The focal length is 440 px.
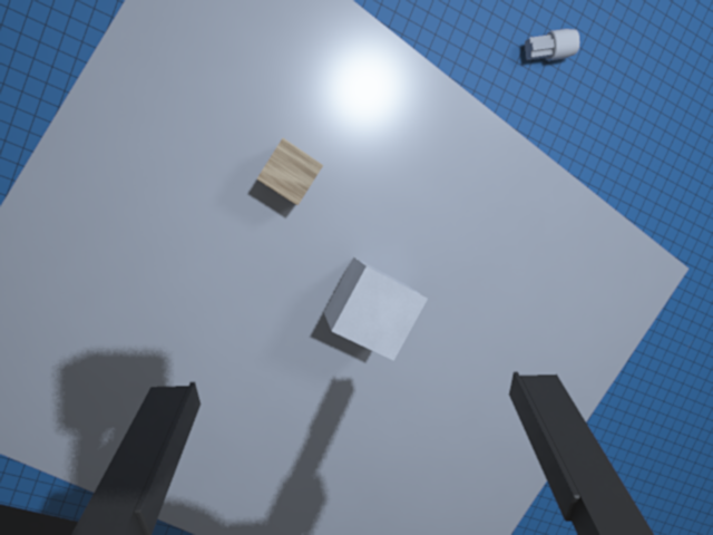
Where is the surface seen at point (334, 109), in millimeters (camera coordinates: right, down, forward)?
(-14, -98, 273)

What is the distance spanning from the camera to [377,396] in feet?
1.008

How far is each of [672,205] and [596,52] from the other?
0.127 m

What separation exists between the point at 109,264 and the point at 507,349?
0.272m

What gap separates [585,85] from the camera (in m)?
0.301

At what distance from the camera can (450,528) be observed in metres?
0.335

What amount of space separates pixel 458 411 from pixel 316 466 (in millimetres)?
109

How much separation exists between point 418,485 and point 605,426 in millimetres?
158

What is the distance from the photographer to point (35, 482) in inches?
10.87

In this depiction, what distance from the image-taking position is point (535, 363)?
326mm

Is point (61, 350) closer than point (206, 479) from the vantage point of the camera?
Yes

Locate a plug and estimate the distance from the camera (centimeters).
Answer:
(553, 45), 27.9 centimeters

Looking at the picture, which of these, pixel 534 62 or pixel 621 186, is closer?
pixel 534 62

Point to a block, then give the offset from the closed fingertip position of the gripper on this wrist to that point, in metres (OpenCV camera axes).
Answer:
(373, 309), offset (0.010, -0.014, 0.116)

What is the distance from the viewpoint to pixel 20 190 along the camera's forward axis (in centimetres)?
24.9

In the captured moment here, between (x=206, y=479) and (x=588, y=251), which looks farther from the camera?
(x=588, y=251)

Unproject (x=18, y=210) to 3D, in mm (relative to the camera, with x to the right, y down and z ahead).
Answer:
(-194, -33, 250)

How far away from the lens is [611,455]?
1.157 feet

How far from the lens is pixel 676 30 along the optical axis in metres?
0.307
